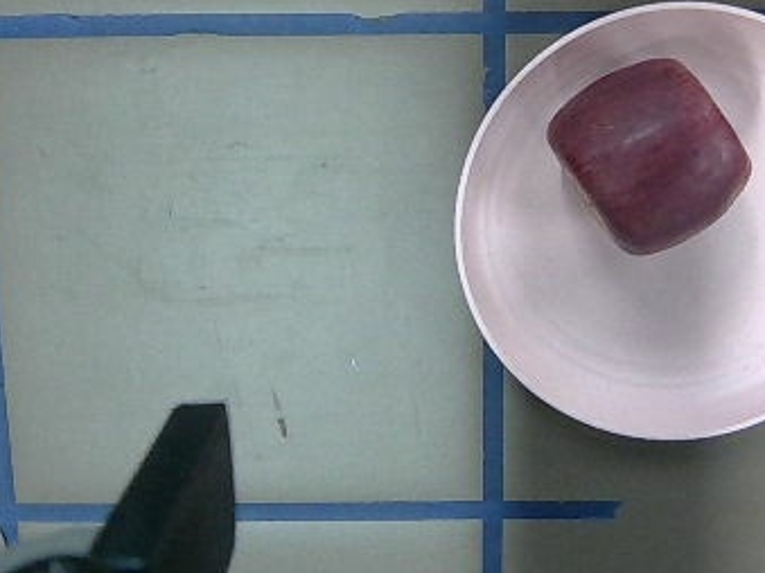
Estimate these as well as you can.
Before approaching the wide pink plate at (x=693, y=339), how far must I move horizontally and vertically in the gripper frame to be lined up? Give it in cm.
right: 9 cm, down: 11 cm
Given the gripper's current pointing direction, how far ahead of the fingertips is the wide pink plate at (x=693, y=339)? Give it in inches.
approximately 13 in
